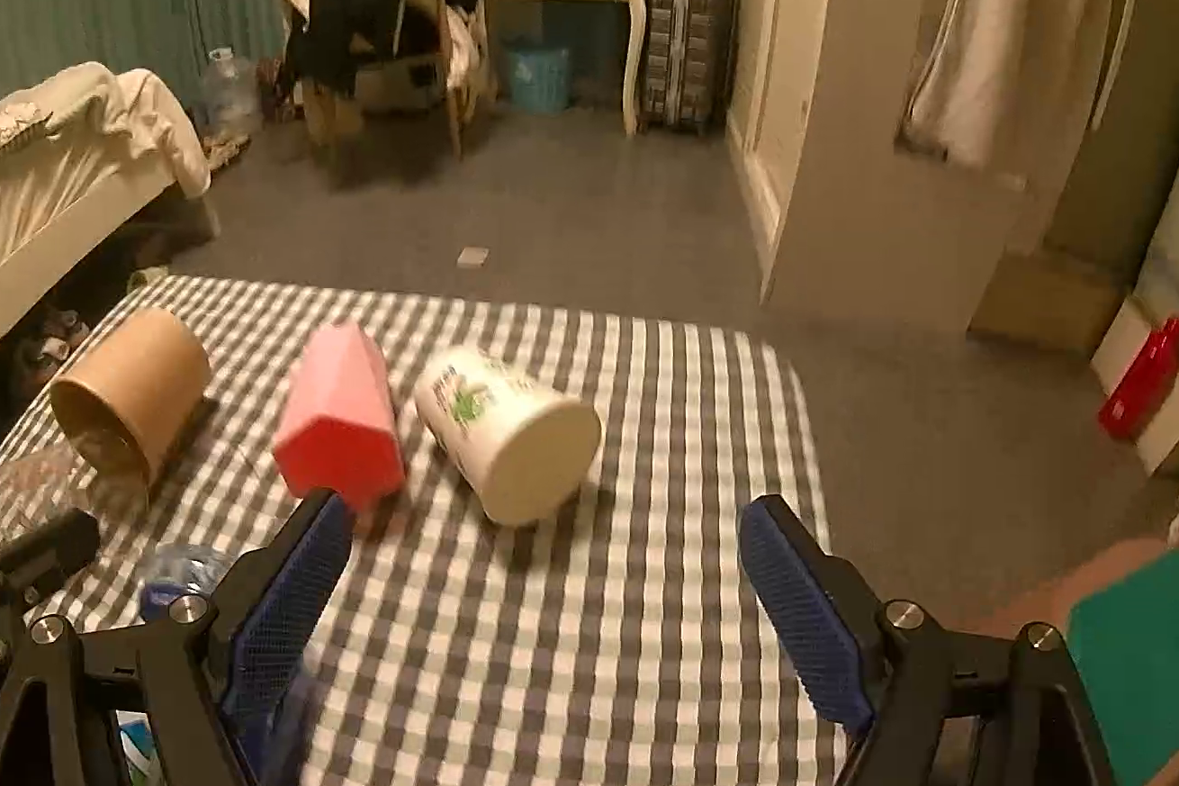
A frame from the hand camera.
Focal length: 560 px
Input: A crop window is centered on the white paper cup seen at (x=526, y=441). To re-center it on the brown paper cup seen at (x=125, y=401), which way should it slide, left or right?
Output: left
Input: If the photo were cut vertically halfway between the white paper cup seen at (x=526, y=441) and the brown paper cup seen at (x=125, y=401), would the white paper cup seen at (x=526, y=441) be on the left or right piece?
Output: right
